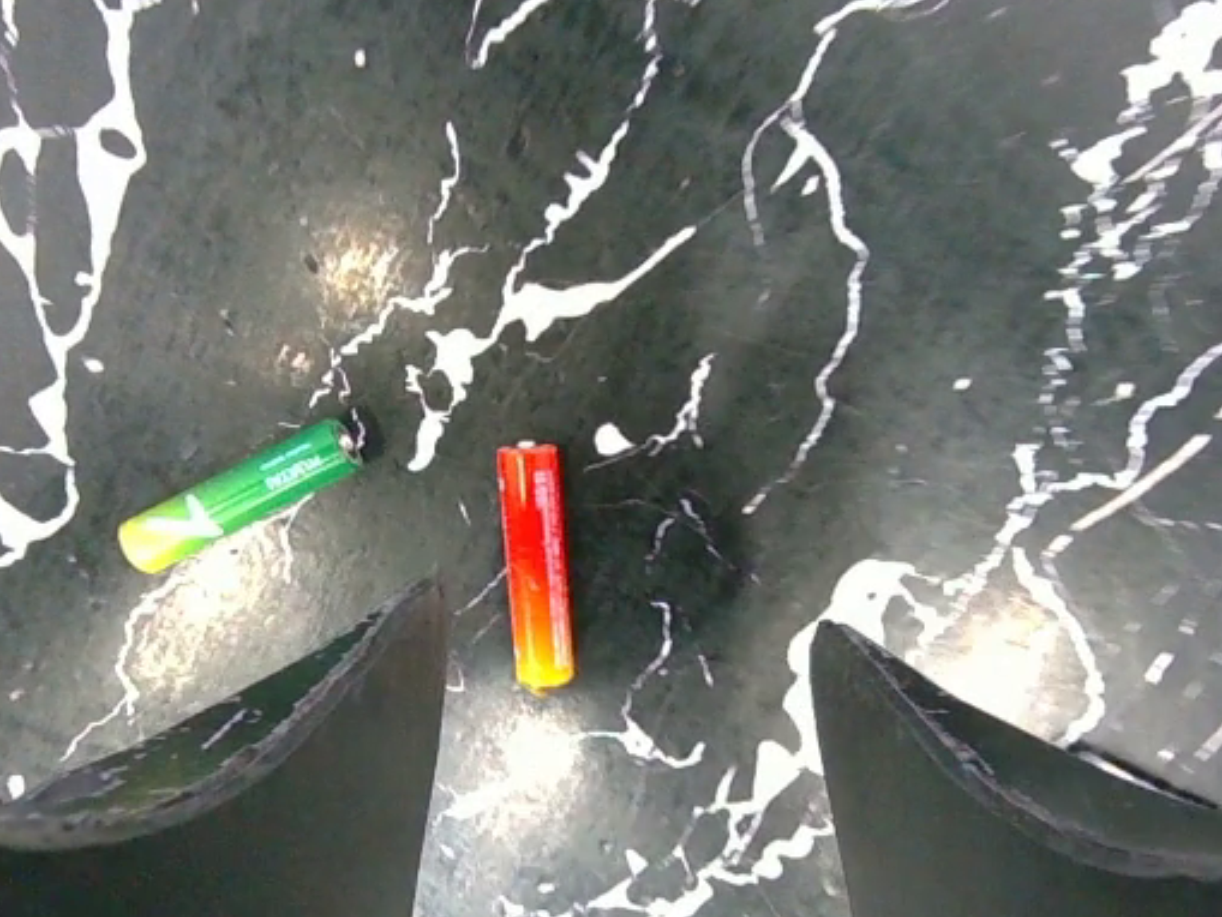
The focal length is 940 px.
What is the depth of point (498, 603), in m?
0.17
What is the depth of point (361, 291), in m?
0.16
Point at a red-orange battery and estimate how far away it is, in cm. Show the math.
Location: (526, 466)
Edge pixels: (527, 442), (544, 686)
Size in the image = √((544 - 527)² + (686 - 442)²) = 245 px
True size ≈ 4.4 cm
Depth = focal length × true size / size in the image = 940 × 4.4 / 245 = 16.9 cm
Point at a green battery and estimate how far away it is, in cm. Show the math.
Location: (298, 466)
Edge pixels: (126, 555), (371, 429)
Size in the image = √((371 - 126)² + (555 - 429)²) = 276 px
True size ≈ 4.7 cm
Depth = focal length × true size / size in the image = 940 × 4.7 / 276 = 16.0 cm
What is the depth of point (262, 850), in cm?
7.6
